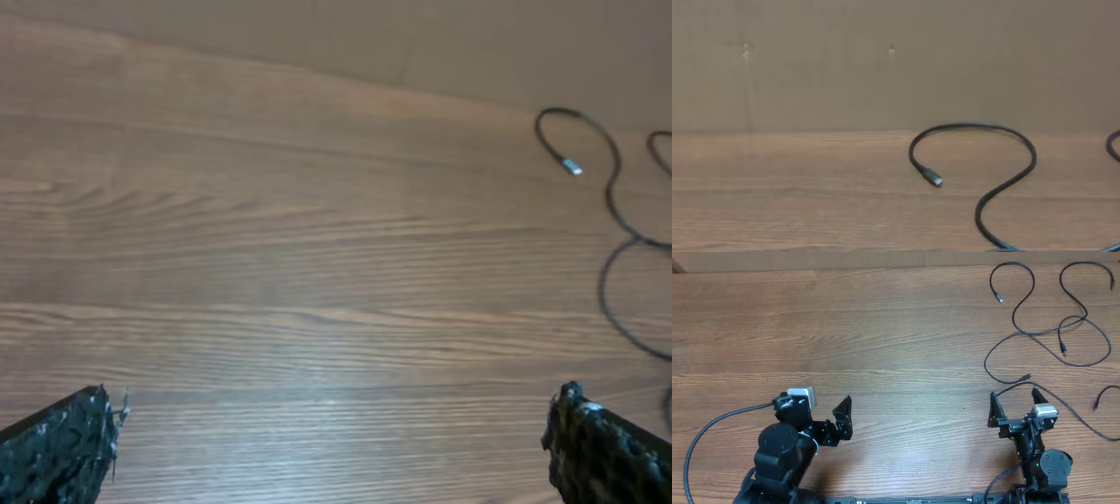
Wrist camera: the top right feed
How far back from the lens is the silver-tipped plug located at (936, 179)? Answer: Its depth is about 51.1 centimeters.
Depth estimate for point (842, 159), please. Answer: Maybe 55.9 centimeters.
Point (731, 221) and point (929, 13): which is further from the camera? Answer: I'd go with point (929, 13).
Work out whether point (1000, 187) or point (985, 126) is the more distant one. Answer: point (985, 126)
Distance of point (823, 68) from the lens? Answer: Roughly 60.4 centimeters from the viewpoint.
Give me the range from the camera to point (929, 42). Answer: That's 59.7 centimeters.
